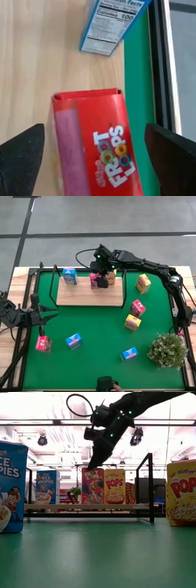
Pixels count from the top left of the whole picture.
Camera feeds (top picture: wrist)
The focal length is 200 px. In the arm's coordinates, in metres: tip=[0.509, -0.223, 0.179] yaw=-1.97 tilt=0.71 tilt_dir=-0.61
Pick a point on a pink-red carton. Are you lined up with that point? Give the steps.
Pink-red carton: at (91, 144)
Going straight down, the gripper lands at: (100, 134)
Error right in the image ≈ -0.006 m
Error up in the image ≈ -0.007 m
Image right, in the arm's axes = (cos(yaw), sin(yaw)) = (cos(-1.97), sin(-1.97)) = (-0.389, -0.921)
Image up, in the arm's axes = (-sin(yaw), cos(yaw)) = (0.921, -0.389)
Move = error right * image right + error up * image up = -0.006 * (-0.389, -0.921) + (-0.007) * (0.921, -0.389) = (-0.004, 0.008) m
Target = tip + move = (0.509, -0.223) + (-0.004, 0.008) = (0.505, -0.215) m
Length of the move = sqrt((-0.004)^2 + 0.008^2) = 0.009 m
Lined up (within 0.02 m)? 0.009 < 0.02, so yes
